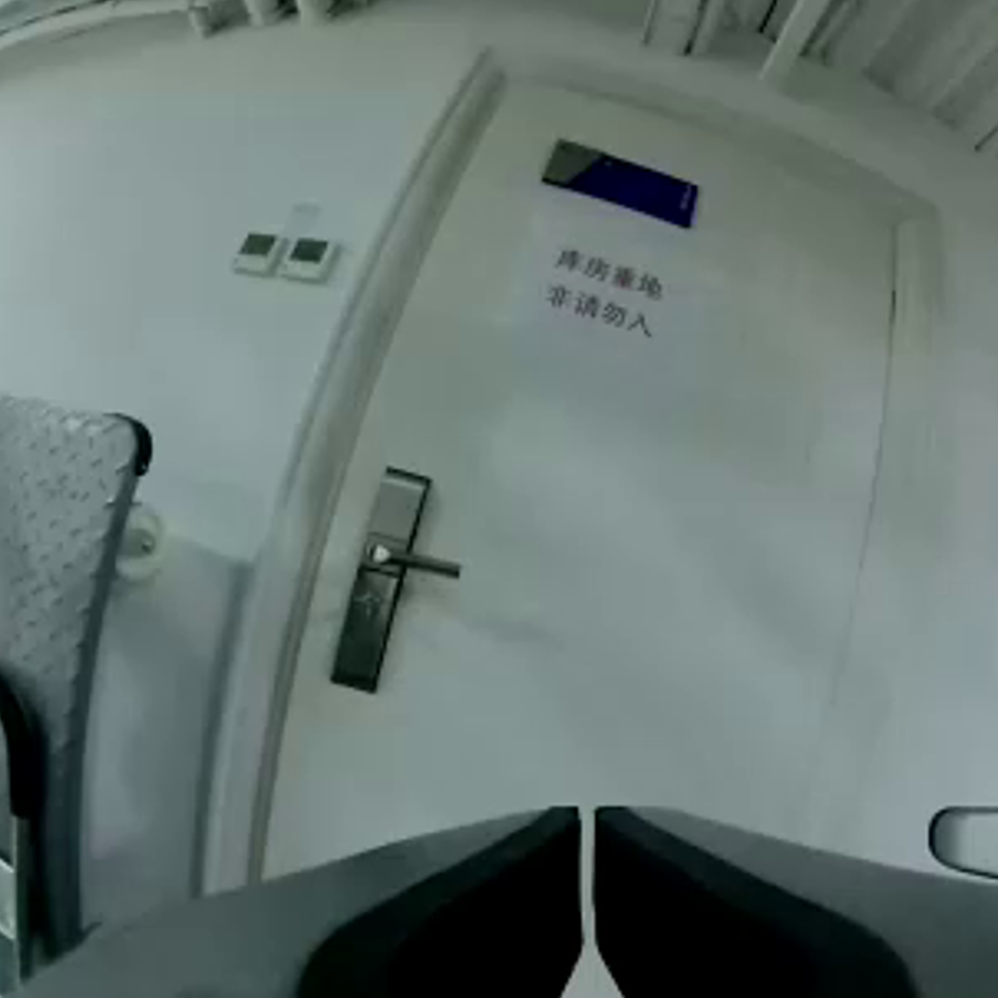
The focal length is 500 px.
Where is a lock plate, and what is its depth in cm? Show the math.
Pixel: (384, 586)
Edge pixels: (376, 688), (430, 481)
Size in pixels = √((430 − 376)² + (688 − 481)²) = 214 px
True size ≈ 31.7 cm
Depth = focal length × true size ÷ size in pixels = 500 × 31.7 ÷ 214 = 74.1 cm
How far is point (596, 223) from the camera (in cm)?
76.9
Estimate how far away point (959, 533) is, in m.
0.831
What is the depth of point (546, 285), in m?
0.753
